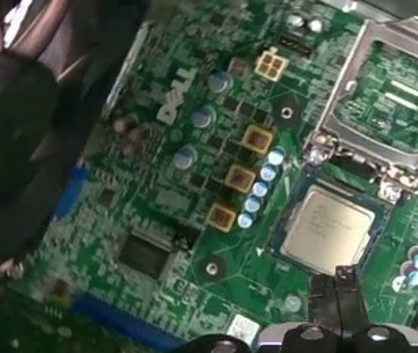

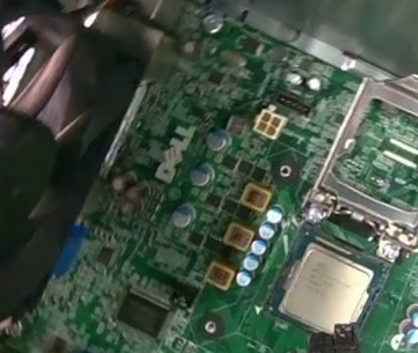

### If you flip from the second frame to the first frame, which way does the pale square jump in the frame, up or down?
up

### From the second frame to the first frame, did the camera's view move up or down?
down

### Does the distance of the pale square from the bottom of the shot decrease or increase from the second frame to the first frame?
increase

